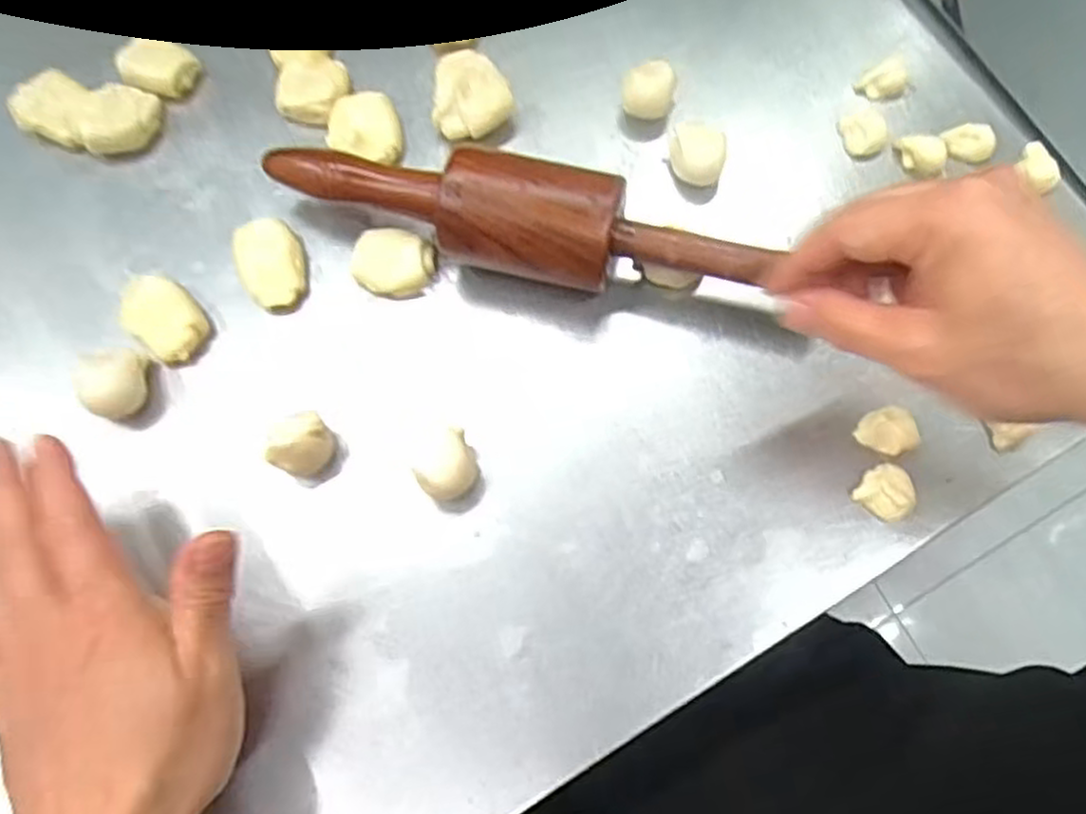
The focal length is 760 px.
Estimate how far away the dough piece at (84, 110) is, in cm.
43.9
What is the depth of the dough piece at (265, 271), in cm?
41.9
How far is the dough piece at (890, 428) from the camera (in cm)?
39.6
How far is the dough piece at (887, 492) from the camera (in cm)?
38.7
